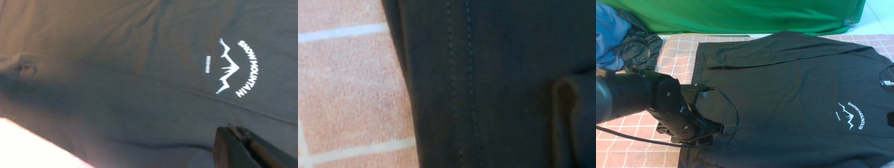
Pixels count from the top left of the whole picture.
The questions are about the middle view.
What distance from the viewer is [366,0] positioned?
0.12 metres

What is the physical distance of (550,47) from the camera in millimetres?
129

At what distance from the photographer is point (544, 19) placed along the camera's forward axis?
12.8 centimetres

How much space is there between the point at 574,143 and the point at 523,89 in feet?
0.08

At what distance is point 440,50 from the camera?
0.13 meters

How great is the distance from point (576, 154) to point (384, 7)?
0.08m

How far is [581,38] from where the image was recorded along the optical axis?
13.0cm

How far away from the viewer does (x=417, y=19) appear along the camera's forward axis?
12.5cm

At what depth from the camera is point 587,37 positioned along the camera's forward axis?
0.426ft

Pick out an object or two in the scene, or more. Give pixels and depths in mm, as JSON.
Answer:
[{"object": "stitched hem", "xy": [454, 129], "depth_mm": 131}]

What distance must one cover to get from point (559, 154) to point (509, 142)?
1.8 cm

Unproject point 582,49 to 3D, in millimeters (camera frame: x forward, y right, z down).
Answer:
(130, 46, -12)

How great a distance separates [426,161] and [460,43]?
0.04m

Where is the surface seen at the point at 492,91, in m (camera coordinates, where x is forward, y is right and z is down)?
(0.130, 0.015, 0.003)

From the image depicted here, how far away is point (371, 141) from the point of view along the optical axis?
0.433 ft
